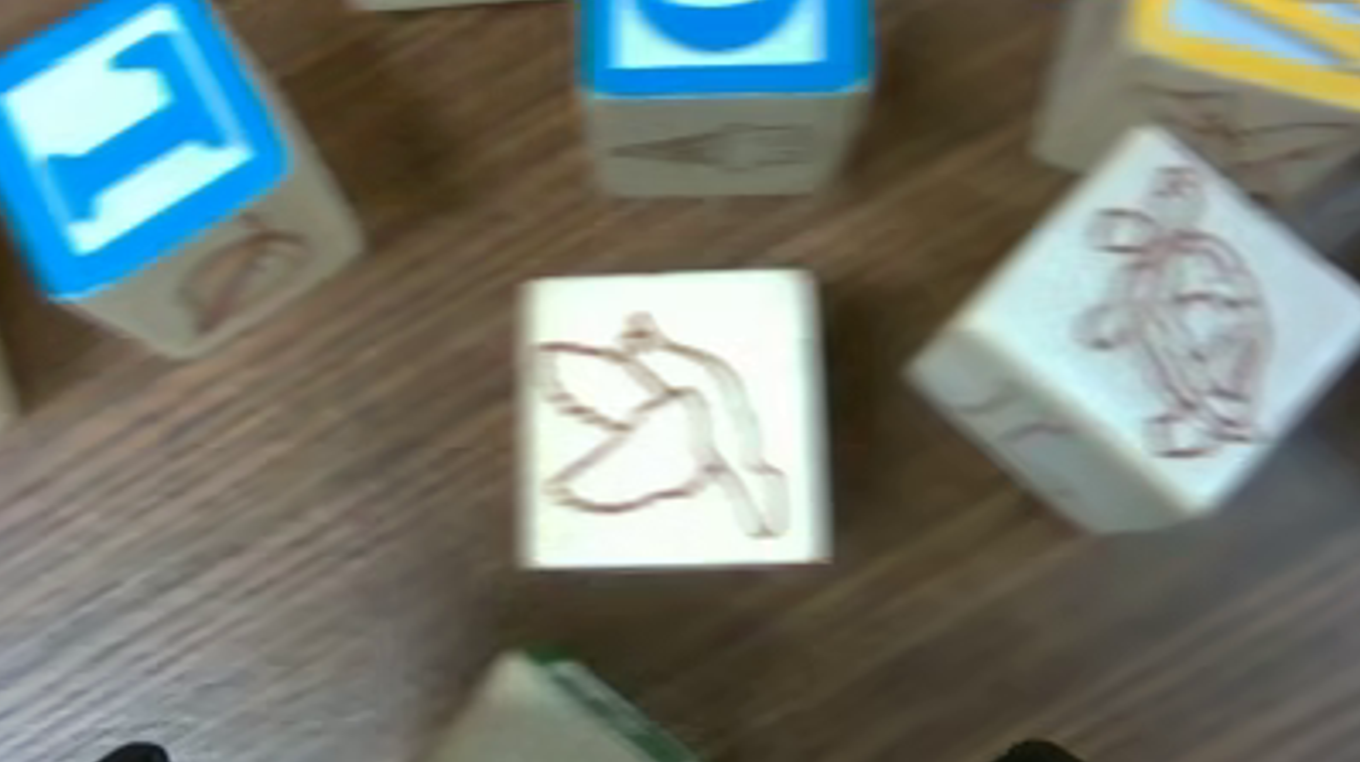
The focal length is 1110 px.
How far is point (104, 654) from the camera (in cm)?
14.4
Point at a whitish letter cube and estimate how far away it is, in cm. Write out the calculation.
Pixel: (179, 216)
Endpoints: (62, 24), (245, 328)
Apparent size = √((245 - 62)² + (328 - 24)²) = 355 px
Actual size ≈ 4.1 cm
Distance from the camera = focal length · actual size / apparent size = 1110 · 4.1 / 355 = 12.8 cm
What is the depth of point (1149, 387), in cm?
11.0
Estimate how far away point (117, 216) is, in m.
0.121
